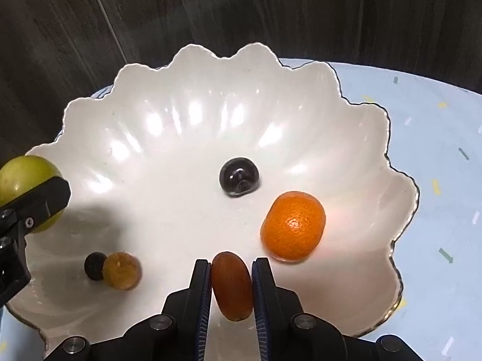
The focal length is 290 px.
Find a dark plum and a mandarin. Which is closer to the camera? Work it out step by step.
Dark plum: pixel (239, 177), depth ~ 20.7 cm
Mandarin: pixel (294, 226), depth ~ 16.3 cm
Compare the depths: 16.3 < 20.7
Answer: mandarin
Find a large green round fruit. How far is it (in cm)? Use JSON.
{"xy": [24, 179], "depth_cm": 12.7}
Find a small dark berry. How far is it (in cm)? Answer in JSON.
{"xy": [96, 266], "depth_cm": 19.2}
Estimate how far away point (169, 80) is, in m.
0.249
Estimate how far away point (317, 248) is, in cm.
18.6
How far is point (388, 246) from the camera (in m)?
0.136
